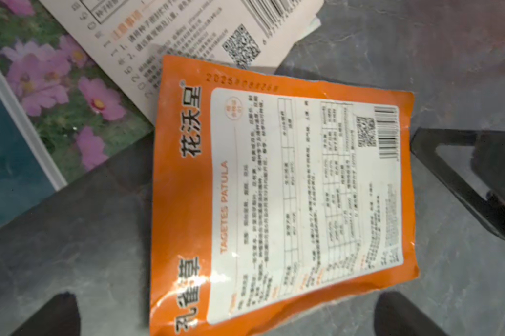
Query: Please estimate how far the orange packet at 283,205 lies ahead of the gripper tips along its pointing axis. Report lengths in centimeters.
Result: 6.3 cm
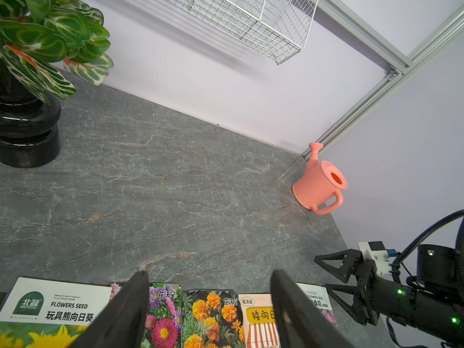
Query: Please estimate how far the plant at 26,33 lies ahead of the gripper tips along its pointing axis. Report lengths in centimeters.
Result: 13.5 cm
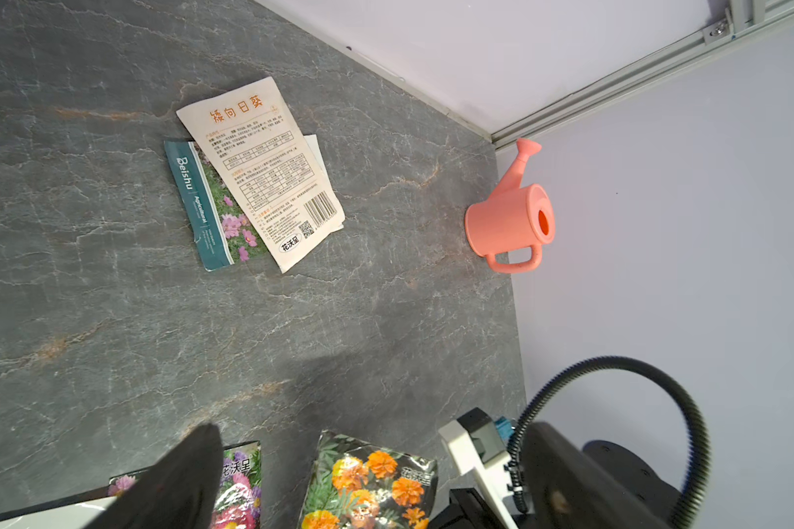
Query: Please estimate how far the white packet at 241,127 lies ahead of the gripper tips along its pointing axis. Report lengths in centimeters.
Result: 29.7 cm
